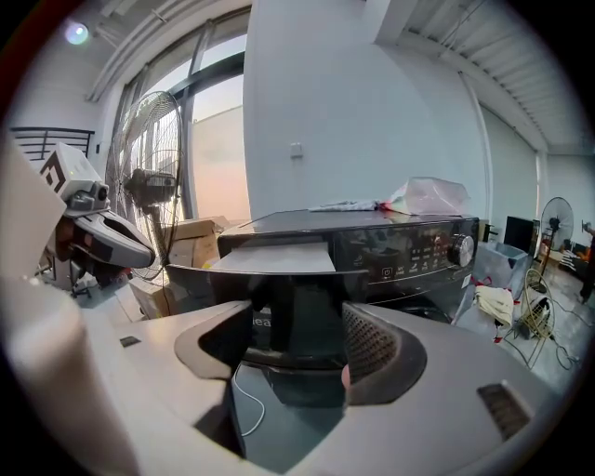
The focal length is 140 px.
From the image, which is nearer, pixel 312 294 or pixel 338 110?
pixel 312 294

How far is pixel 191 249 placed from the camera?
3.213ft

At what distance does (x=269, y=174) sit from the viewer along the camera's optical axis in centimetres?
93.9

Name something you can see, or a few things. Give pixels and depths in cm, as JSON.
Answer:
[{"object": "black washing machine", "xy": [409, 244], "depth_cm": 19.6}]

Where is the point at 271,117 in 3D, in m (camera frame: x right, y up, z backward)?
(-0.184, 0.857, -0.825)

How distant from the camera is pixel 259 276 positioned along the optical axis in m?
0.100

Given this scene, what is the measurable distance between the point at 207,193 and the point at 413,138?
1.991 m

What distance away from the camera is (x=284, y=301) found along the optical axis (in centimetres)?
10.2

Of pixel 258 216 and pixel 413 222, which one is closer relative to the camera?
pixel 413 222

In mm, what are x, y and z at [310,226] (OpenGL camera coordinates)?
(22, 18, -243)

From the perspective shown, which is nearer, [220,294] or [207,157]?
[220,294]

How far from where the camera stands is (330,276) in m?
0.095

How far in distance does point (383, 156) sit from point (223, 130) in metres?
1.552

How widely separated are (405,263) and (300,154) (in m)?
0.923

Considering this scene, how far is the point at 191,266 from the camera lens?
0.925m

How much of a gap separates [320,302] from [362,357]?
4.8cm

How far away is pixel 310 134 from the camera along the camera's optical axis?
2.741 ft

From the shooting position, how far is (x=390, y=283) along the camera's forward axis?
0.211 metres
